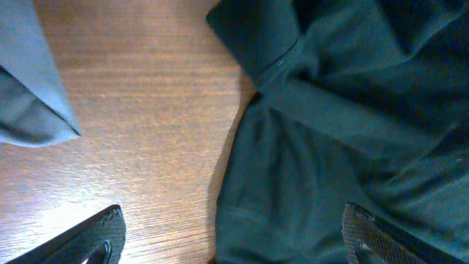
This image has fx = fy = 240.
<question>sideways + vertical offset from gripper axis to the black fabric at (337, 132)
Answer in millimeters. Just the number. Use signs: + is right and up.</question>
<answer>(104, -33)</answer>
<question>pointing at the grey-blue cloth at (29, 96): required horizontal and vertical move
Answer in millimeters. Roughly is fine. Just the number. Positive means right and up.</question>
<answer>(-113, 33)</answer>
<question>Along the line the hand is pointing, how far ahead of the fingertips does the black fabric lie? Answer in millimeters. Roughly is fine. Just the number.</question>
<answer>146</answer>
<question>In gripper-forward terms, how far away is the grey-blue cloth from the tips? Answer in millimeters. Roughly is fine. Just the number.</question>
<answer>55</answer>
